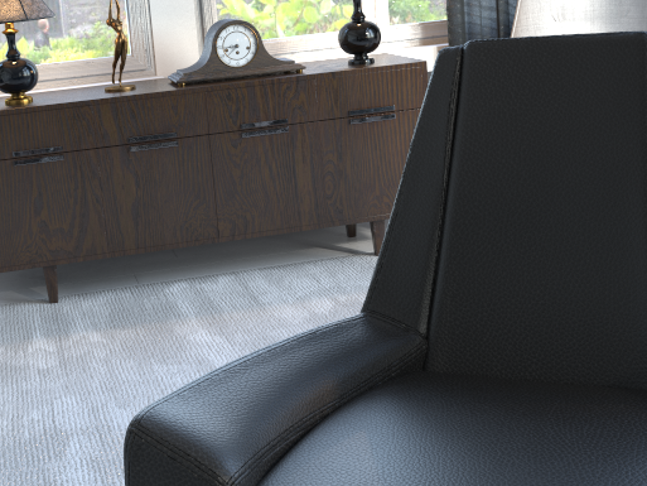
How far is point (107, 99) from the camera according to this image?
3217 mm

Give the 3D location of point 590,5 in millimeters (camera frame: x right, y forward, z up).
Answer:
(872, 3741, 780)

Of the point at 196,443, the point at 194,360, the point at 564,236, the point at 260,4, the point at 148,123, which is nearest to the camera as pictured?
the point at 196,443

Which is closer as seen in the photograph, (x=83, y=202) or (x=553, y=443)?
(x=553, y=443)

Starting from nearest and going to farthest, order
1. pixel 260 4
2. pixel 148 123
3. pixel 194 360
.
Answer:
pixel 194 360, pixel 148 123, pixel 260 4

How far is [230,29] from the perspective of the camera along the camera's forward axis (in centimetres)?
336

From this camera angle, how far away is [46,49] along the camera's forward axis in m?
3.63

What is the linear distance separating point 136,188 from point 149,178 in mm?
48

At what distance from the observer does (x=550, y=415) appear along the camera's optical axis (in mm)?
1512

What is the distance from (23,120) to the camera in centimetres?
316

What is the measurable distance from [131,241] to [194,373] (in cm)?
75

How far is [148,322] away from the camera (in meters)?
3.12

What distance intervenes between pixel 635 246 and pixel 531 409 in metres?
0.29

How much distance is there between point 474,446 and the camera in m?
1.42

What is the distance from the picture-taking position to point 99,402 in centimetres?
256

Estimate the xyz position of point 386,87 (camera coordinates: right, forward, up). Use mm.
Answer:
(192, 3450, 477)

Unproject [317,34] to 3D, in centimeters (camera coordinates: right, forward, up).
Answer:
(-2, 386, 72)

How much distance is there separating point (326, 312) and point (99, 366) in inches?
26.2

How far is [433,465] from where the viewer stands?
1377 mm

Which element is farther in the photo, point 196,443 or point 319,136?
point 319,136

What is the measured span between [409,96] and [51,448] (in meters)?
1.67

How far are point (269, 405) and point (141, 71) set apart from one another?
7.98 feet

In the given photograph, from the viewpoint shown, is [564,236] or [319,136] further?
[319,136]
